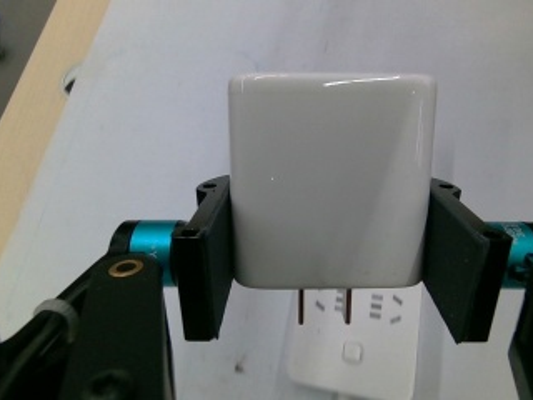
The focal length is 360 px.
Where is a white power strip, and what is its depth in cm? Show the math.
Pixel: (353, 360)
Endpoints: (289, 336), (417, 343)
Size in the image = sqrt((417 - 289)**2 + (343 - 336)**2) = 128 px
Real size ~ 8.7 cm
Distance from the camera = focal length * real size / size in the image = 360 * 8.7 / 128 = 24.5 cm
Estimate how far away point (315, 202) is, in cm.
8.9
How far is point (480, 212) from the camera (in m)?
0.298
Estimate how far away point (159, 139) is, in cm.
35.6
